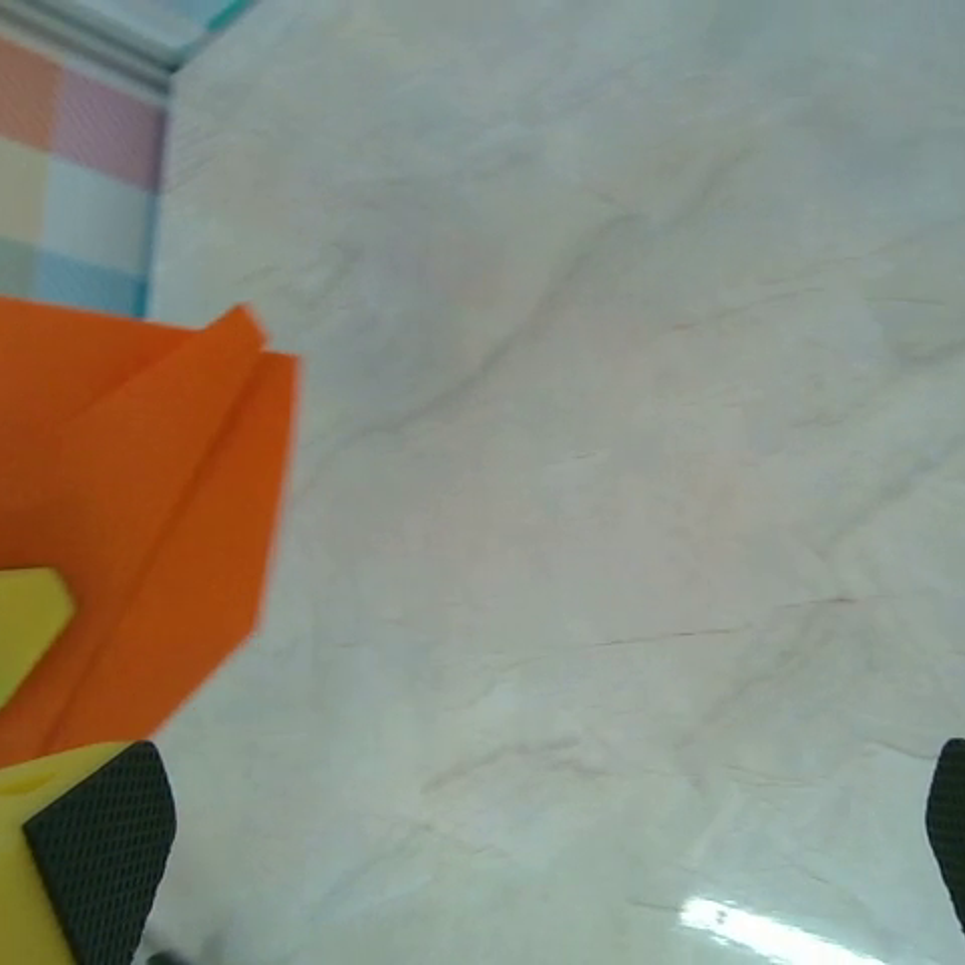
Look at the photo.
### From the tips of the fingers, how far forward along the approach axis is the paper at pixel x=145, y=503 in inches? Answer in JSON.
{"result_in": 5.7}

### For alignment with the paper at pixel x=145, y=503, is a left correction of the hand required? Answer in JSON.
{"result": true}

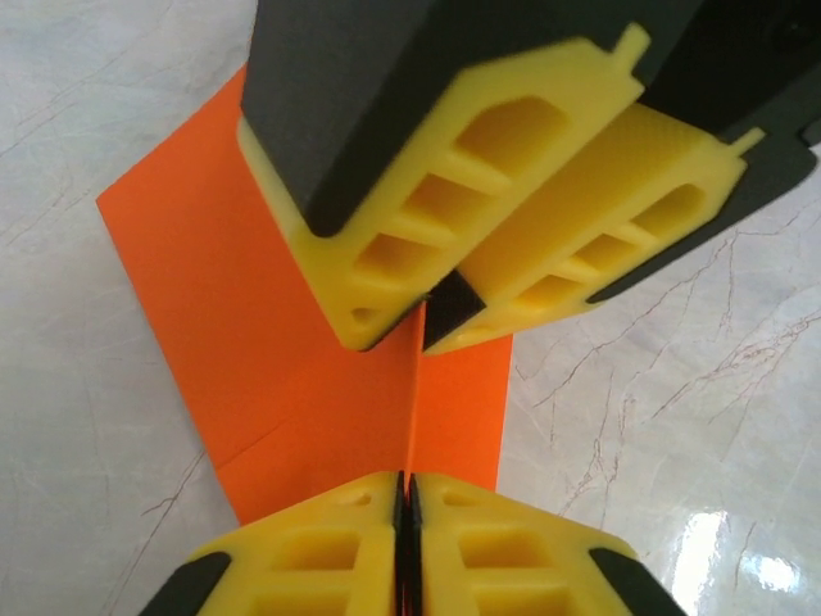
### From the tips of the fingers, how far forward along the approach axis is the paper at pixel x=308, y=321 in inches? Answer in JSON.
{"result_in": 1.8}

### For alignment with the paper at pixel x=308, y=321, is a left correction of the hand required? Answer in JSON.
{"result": true}

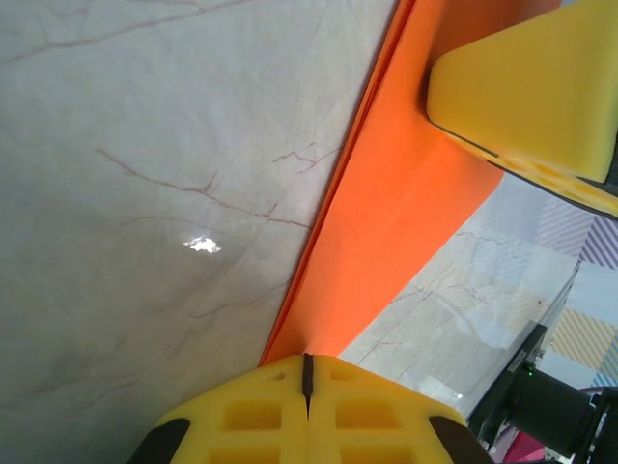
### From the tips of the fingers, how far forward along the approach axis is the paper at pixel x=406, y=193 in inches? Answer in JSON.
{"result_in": 1.1}

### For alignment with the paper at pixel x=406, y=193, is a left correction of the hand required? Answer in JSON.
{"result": false}

